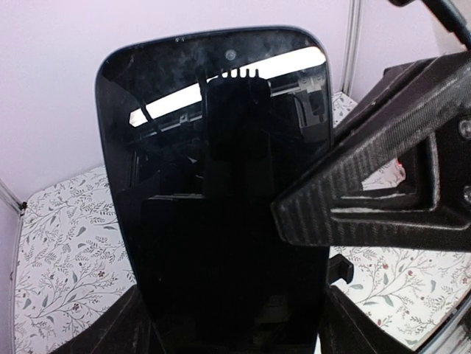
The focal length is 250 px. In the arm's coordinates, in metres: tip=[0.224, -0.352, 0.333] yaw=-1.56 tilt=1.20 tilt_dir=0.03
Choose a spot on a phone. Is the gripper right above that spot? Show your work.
Phone: pixel (213, 185)
Going straight down, the gripper lands at: (234, 300)
Error right in the image ≈ -0.003 m
Error up in the image ≈ 0.021 m
Image right, in the arm's axes = (cos(yaw), sin(yaw)) = (cos(-1.56), sin(-1.56)) = (0.011, -1.000)
Image up, in the arm's axes = (-sin(yaw), cos(yaw)) = (1.000, 0.011)
Move = error right * image right + error up * image up = -0.003 * (0.011, -1.000) + 0.021 * (1.000, 0.011) = (0.021, 0.003) m
Target = tip + move = (0.224, -0.352) + (0.021, 0.003) = (0.245, -0.349) m
Distance to move = sqrt(0.021^2 + 0.003^2) = 0.021 m
Lined up (within 0.02 m)? 0.021 >= 0.02, so no
